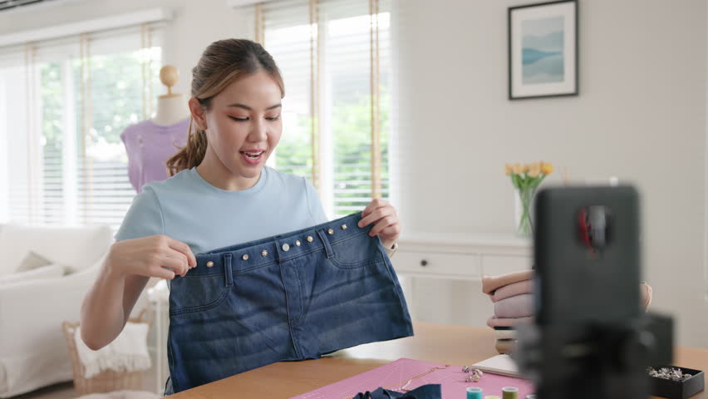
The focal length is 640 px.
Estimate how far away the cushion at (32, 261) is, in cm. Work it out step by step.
Edges: (16, 271), (52, 262)
True size: about 26.4 cm
Size in pixels = sqrt((52 - 16)^2 + (271 - 262)^2) = 37 px
Depth = focal length * true size / size in pixels = 640 * 26.4 / 37 = 456.6 cm
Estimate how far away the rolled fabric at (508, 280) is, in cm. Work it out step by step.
Edges: (481, 286), (531, 279)
True size: about 10.9 cm
Size in pixels = sqrt((531 - 481)^2 + (286 - 279)^2) = 50 px
Depth = focal length * true size / size in pixels = 640 * 10.9 / 50 = 139.5 cm
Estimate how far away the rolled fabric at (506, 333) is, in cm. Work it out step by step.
Edges: (495, 334), (516, 334)
True size: about 4.5 cm
Size in pixels = 516 - 495 = 21 px
Depth = focal length * true size / size in pixels = 640 * 4.5 / 21 = 137.1 cm
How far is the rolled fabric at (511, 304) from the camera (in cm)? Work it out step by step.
Edges: (493, 310), (533, 304)
True size: about 8.6 cm
Size in pixels = sqrt((533 - 493)^2 + (310 - 304)^2) = 40 px
Depth = focal length * true size / size in pixels = 640 * 8.6 / 40 = 137.6 cm
